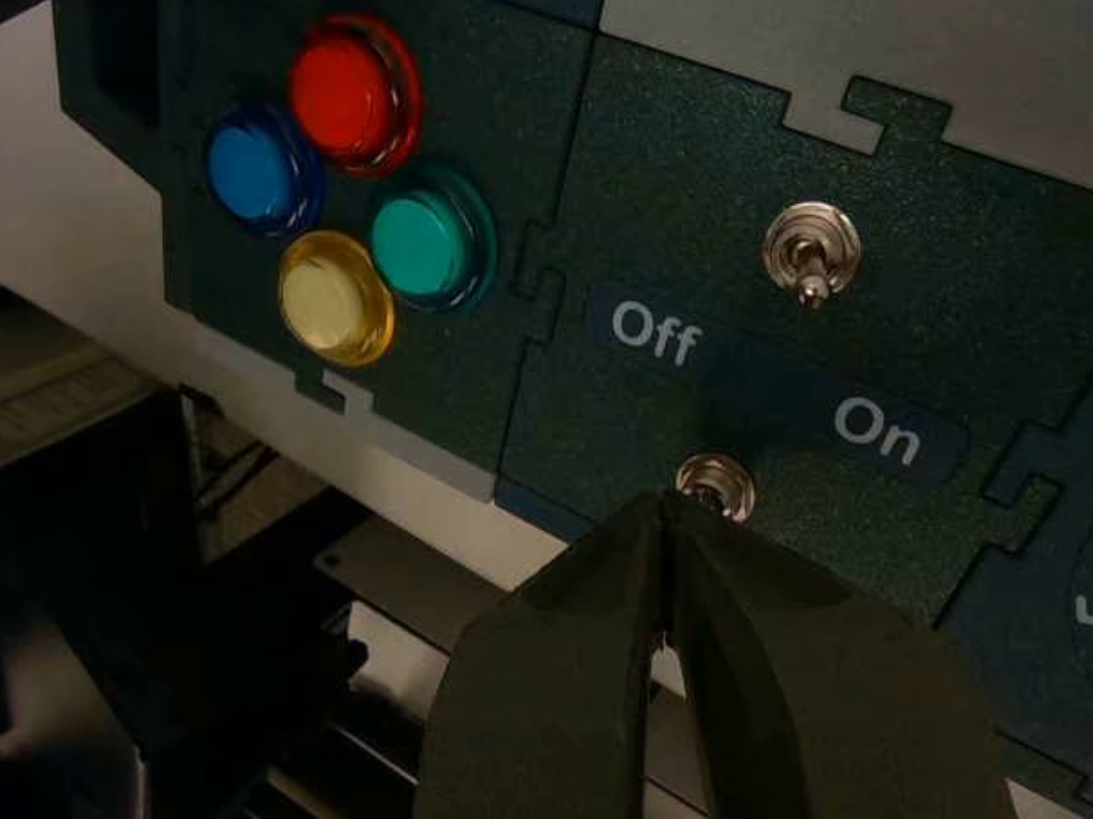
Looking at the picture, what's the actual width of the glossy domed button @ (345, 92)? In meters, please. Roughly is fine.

Roughly 0.03 m.

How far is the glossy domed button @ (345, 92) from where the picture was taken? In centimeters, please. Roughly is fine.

Roughly 15 cm.

